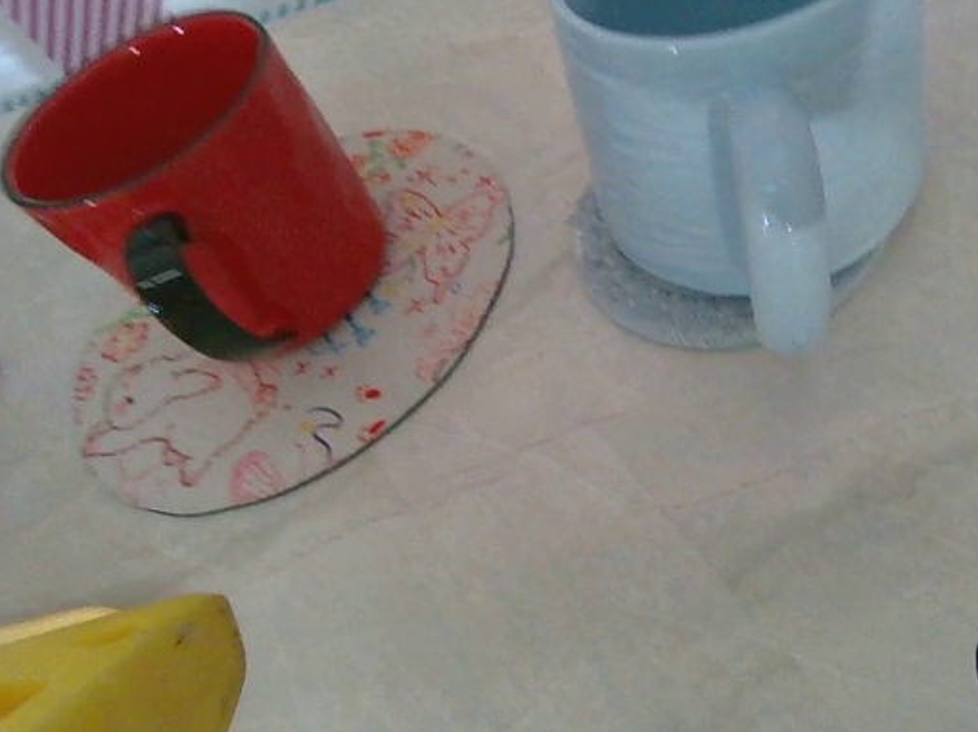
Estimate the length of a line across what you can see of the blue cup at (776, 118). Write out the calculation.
Actual size: about 9.3 cm
Endpoints: (580, 118), (923, 118)
Apparent size = 923 - 580 = 343 px
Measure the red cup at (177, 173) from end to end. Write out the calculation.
Actual size: about 11.6 cm
Endpoints: (99, 57), (292, 346)
Apparent size = sqrt((292 - 99)^2 + (346 - 57)^2) = 348 px
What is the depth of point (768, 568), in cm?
18.7
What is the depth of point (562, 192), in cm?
28.5
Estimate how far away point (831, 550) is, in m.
0.185
